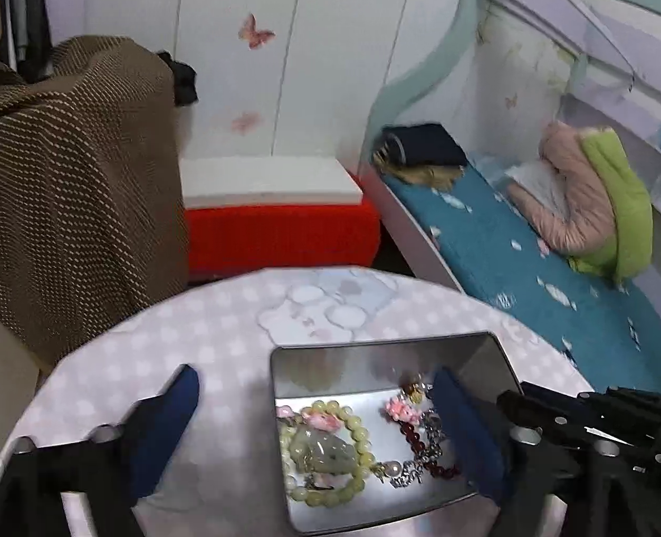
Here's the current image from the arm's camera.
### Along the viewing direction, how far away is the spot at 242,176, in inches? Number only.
41.3

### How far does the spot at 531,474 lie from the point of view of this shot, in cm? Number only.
5.3

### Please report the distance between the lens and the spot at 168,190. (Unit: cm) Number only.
73.5

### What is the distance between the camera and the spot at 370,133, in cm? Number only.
124.7

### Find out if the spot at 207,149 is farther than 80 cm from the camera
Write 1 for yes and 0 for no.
1

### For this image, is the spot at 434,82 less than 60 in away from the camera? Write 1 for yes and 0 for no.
1

